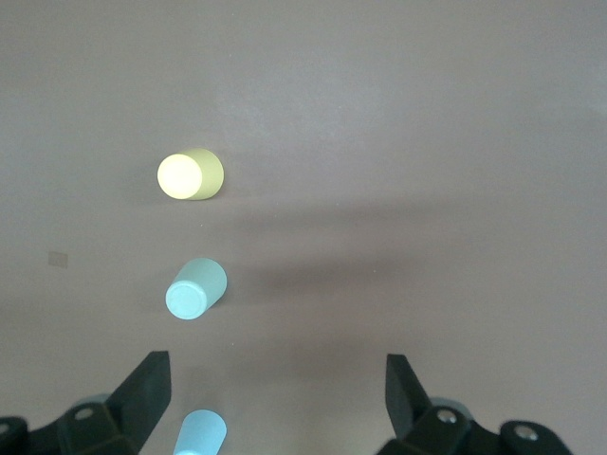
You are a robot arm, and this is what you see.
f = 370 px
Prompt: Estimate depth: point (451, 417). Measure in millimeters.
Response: 103

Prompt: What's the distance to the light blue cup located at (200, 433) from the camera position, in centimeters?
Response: 56.0

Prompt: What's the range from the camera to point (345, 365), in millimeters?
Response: 595

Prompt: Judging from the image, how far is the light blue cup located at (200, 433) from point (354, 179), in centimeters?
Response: 45.2

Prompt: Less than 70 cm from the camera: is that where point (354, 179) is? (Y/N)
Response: Y

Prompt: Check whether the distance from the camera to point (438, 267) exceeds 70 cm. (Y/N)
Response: N

